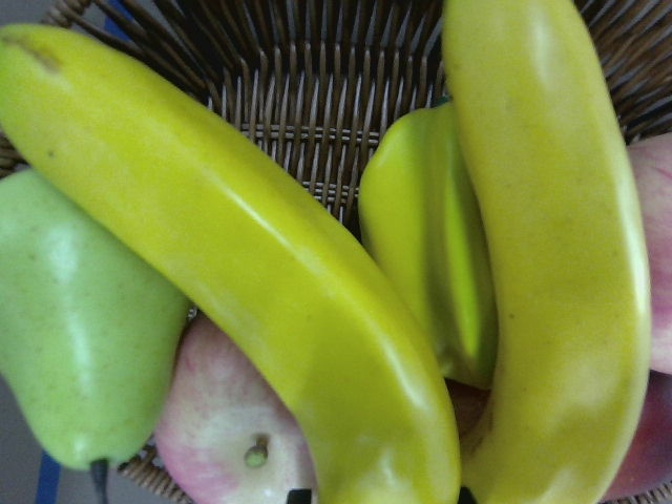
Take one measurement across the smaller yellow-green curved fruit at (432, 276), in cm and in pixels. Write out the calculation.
Physical size ≈ 9.1 cm
Opposite edges: (397, 120), (455, 379)
Size in pixels = √((455 − 397)² + (379 − 120)²) = 265 px
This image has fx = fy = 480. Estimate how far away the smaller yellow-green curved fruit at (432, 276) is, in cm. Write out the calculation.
Depth = focal length × physical size / size in pixels = 480 × 9.1 / 265 = 16.5 cm
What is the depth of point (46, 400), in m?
0.13
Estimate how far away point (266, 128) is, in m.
0.20
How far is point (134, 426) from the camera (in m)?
0.14
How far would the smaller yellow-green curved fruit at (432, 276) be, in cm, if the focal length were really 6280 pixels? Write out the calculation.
Depth = focal length × physical size / size in pixels = 6280 × 9.1 / 265 = 215.7 cm
